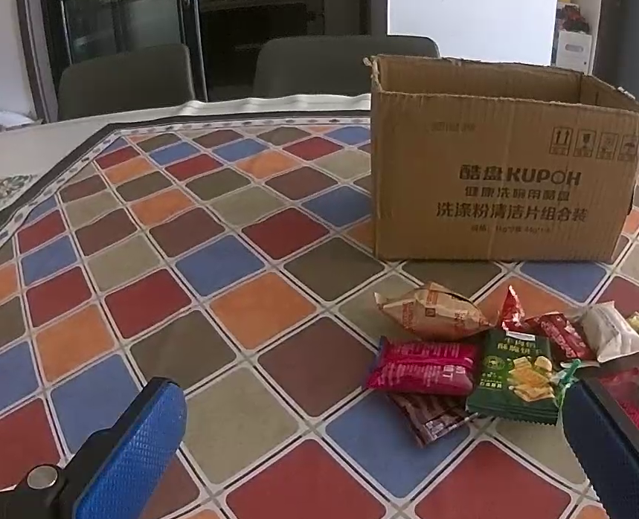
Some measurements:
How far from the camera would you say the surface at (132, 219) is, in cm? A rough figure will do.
About 49 cm
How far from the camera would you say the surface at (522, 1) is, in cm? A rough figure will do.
About 125 cm
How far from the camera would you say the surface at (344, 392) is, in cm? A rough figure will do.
About 28 cm
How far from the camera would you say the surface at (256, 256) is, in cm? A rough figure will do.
About 41 cm
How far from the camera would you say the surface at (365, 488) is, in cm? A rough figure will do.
About 23 cm
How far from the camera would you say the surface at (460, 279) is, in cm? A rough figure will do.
About 37 cm
